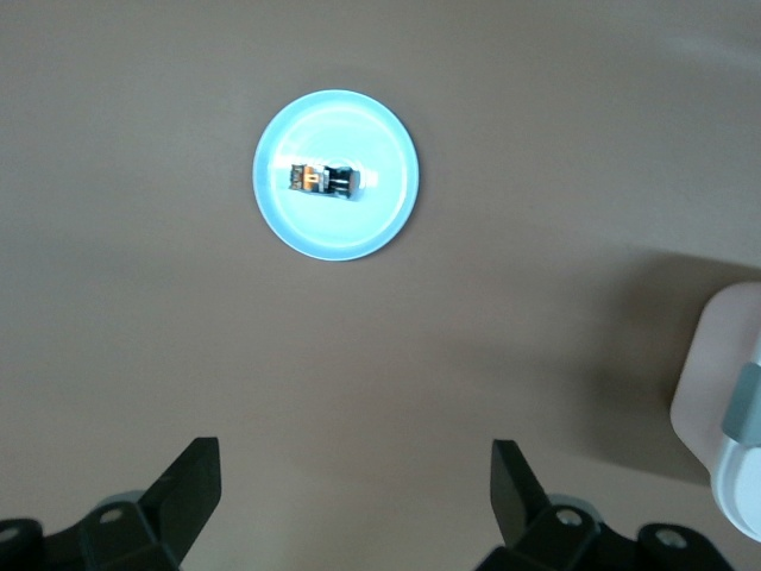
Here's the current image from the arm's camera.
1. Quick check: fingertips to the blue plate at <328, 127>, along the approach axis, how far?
About 369 millimetres
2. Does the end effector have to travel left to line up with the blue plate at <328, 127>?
Yep
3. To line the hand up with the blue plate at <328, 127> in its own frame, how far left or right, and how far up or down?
Left 52 millimetres, up 212 millimetres
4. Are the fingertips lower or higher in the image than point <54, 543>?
Higher
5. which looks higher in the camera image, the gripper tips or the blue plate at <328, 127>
The blue plate at <328, 127>
